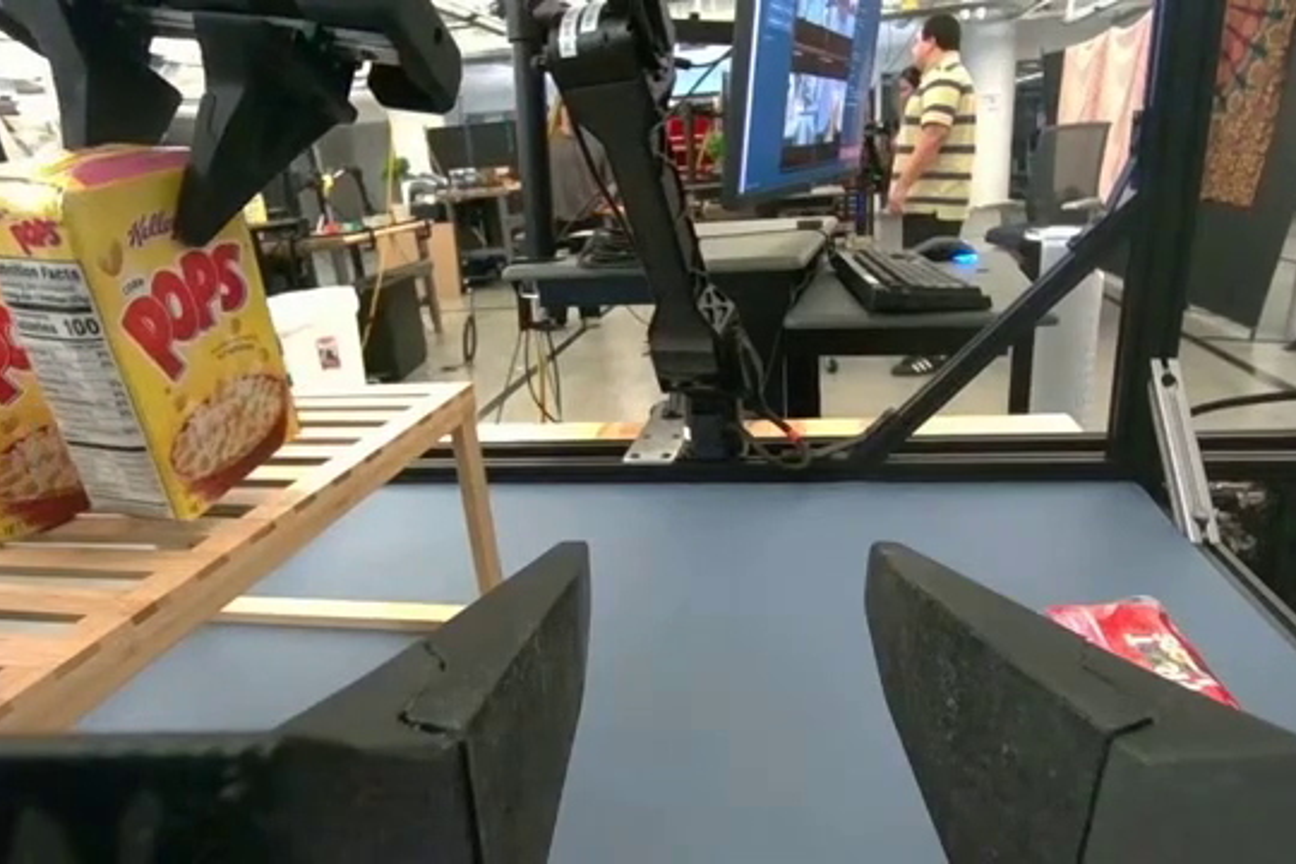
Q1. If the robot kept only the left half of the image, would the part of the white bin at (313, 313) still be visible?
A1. yes

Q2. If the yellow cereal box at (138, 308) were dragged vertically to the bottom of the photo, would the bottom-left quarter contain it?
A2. yes

